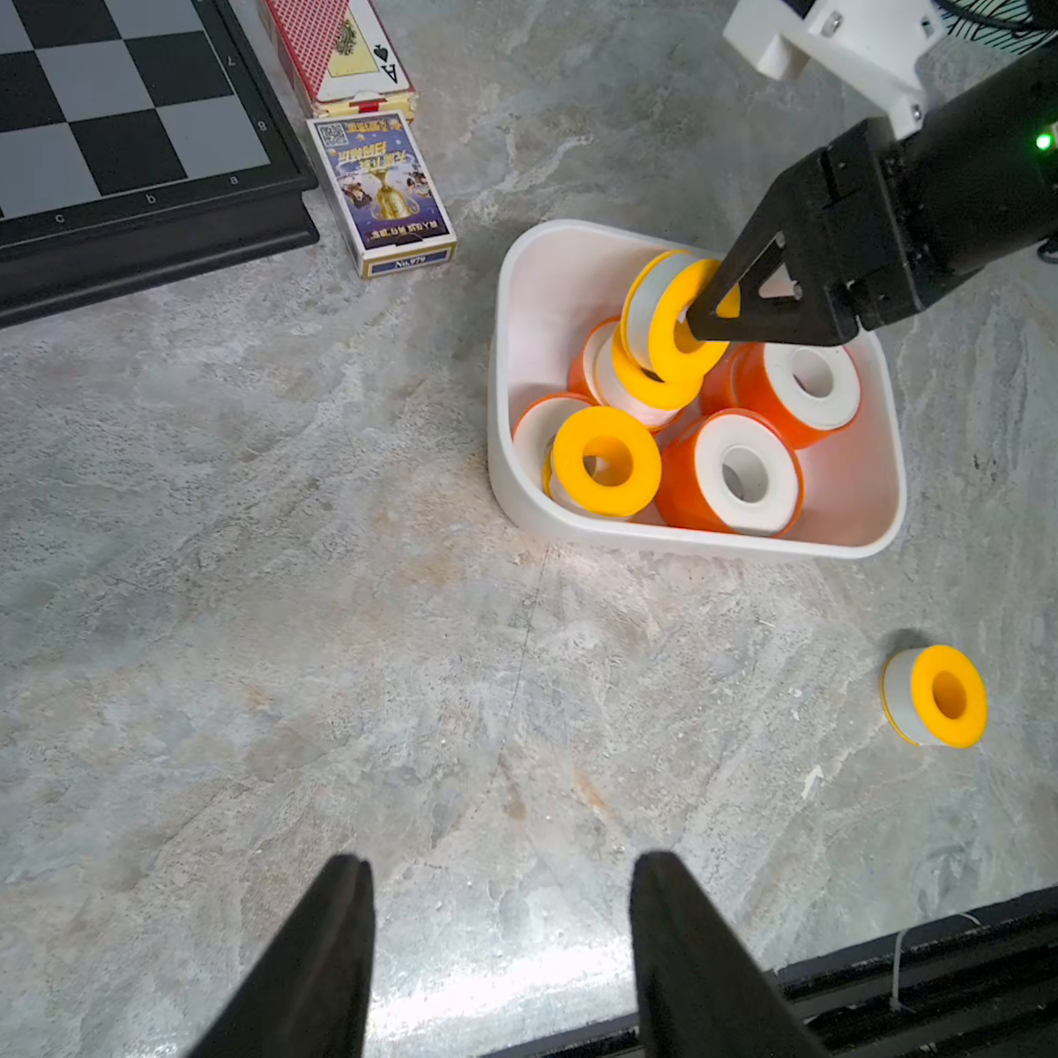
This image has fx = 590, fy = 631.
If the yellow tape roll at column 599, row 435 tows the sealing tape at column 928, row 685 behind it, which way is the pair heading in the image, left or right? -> left
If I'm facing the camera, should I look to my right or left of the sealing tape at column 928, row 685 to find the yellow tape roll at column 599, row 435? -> right
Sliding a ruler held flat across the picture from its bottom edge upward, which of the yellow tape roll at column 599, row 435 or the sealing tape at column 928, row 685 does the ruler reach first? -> the sealing tape
